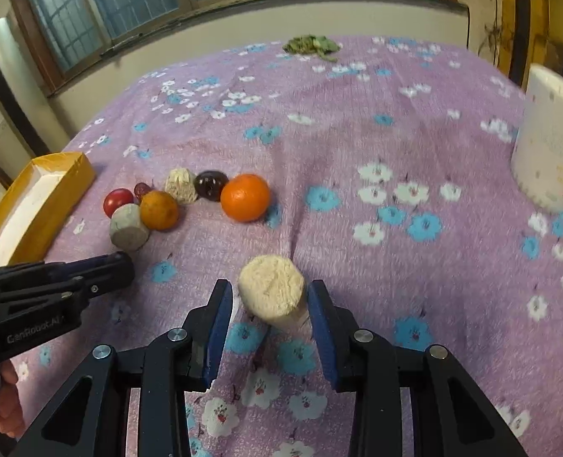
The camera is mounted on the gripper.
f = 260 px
nearest to cam (the surface at column 134, row 312|the surface at column 58, row 203)	the surface at column 134, row 312
depth reading for the surface at column 293, row 11	33 inches
distance from camera to the surface at column 142, row 208	7 inches
range to the surface at column 129, row 270	6 inches
